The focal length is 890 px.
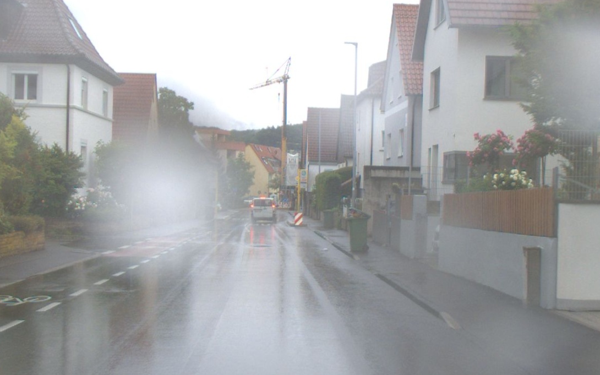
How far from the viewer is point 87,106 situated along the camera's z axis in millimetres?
40787

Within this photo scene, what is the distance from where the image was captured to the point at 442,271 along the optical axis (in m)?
19.2

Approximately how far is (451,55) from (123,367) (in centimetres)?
2339

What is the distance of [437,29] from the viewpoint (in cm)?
3252

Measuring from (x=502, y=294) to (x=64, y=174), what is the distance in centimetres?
2549

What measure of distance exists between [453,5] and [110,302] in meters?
21.5

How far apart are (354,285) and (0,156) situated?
39.7 feet

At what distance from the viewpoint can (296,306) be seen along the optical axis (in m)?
57.4

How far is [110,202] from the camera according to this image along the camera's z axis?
1456 inches

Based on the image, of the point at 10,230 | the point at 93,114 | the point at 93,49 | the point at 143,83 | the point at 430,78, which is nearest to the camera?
the point at 10,230

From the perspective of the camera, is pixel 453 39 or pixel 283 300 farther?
pixel 283 300

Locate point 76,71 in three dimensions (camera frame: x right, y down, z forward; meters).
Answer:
(-9.66, -4.78, 38.16)

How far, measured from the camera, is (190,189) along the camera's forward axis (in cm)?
7127

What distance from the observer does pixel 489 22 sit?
92.5 feet

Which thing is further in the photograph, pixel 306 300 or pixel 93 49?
pixel 306 300

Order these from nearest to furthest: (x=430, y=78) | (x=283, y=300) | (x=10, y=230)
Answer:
1. (x=10, y=230)
2. (x=430, y=78)
3. (x=283, y=300)

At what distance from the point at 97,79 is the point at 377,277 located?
27.1 m

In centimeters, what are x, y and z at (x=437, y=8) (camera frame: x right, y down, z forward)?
(507, -629, 3301)

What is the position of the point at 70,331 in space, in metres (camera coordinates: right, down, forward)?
(-9.91, 5.91, 37.99)

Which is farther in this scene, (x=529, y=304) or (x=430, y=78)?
(x=430, y=78)

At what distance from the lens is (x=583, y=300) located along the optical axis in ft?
39.5

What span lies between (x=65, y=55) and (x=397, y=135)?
1627 cm

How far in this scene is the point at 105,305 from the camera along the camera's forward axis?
41.2m
